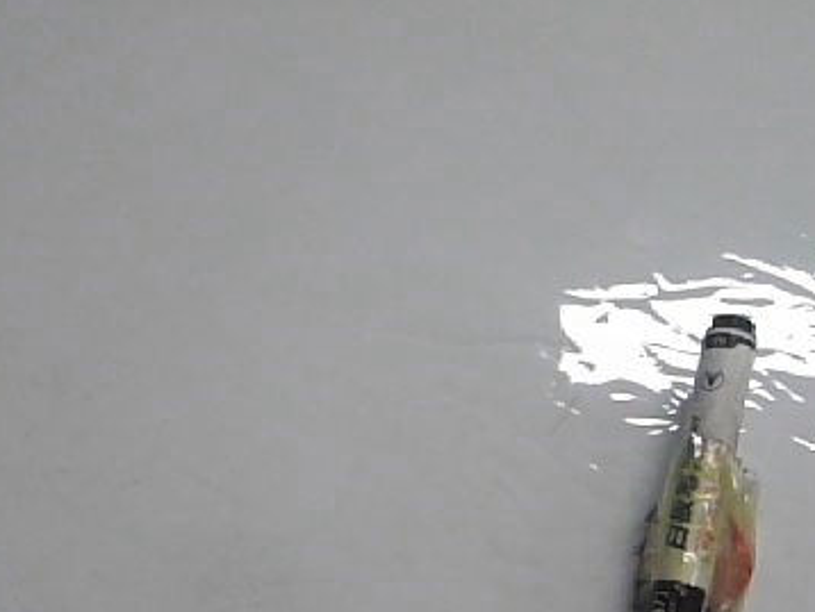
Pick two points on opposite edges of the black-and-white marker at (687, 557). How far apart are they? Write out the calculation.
True span ≈ 1.8 cm
Endpoints: (647, 550), (714, 563)
Apparent span = √((714 − 647)² + (563 − 550)²) = 68 px
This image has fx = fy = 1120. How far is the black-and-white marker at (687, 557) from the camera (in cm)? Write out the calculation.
Distance from the camera = focal length × true span ÷ apparent span = 1120 × 1.8 ÷ 68 = 29.6 cm
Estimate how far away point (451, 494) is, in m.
0.320
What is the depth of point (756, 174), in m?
0.366
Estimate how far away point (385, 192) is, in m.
0.360
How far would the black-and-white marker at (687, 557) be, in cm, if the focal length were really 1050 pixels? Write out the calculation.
Distance from the camera = focal length × true span ÷ apparent span = 1050 × 1.8 ÷ 68 = 27.8 cm
